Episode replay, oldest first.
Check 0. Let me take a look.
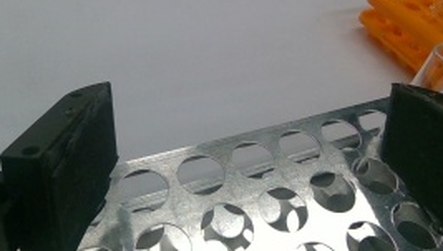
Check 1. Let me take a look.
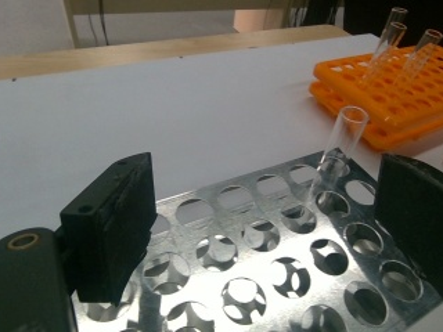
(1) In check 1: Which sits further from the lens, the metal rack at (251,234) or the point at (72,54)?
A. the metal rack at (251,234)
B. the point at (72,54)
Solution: B
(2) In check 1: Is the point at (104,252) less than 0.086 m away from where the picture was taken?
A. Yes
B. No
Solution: A
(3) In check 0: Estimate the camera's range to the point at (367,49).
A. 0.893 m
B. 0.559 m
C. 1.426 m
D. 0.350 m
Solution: D
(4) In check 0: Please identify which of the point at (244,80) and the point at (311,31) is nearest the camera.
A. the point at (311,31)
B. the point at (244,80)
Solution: B
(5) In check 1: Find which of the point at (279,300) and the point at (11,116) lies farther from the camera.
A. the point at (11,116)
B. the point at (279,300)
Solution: A
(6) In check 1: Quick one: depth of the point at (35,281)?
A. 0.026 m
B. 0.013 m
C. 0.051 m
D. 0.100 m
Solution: C
